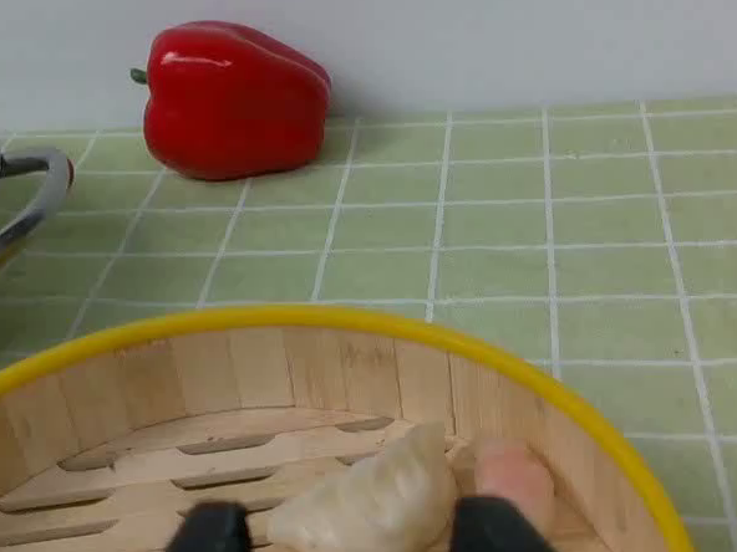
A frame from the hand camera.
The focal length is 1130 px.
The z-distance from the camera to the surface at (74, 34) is 51.6 centimetres.
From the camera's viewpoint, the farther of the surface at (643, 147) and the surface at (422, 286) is the surface at (643, 147).
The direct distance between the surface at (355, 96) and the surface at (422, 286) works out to 15.6 centimetres.
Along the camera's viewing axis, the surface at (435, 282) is 39.8 centimetres out.
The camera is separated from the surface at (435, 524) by 28.4 centimetres.
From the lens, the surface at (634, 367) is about 35.0 centimetres away.
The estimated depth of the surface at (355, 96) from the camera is 52.2 centimetres.
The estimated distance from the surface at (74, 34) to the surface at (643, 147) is 25.9 centimetres.
